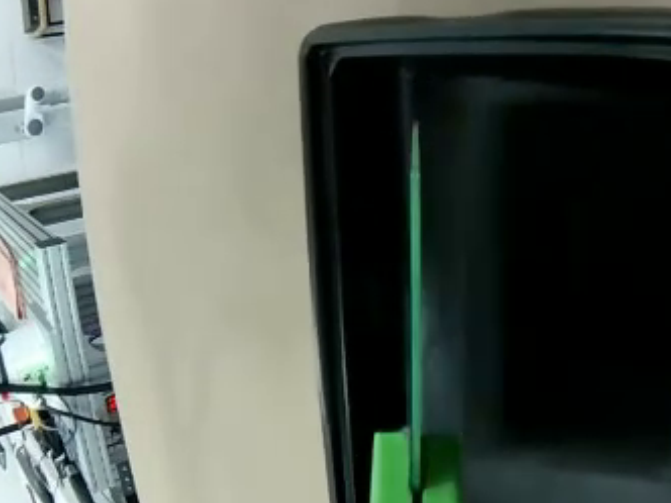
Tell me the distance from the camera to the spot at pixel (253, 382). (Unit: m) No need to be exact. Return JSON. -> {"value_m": 0.35}
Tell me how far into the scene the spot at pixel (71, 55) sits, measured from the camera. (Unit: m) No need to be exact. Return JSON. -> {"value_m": 0.50}
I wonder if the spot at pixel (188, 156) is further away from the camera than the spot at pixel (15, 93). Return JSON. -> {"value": false}
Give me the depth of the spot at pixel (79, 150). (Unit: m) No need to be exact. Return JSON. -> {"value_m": 0.52}
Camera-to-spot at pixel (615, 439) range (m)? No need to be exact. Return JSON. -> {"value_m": 0.18}
